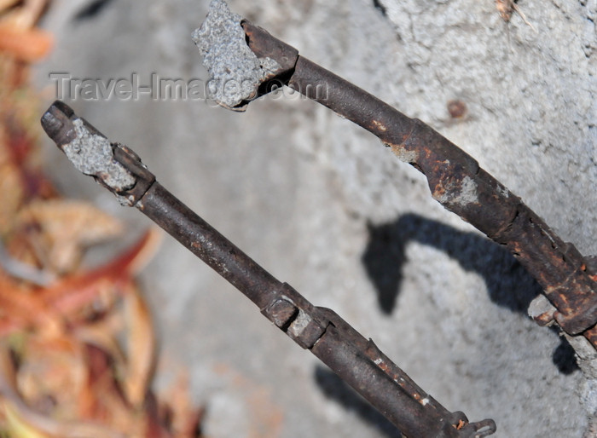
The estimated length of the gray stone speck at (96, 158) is 5 cm.
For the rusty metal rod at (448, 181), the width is 3 cm.
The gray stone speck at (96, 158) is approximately 2 cm in width.
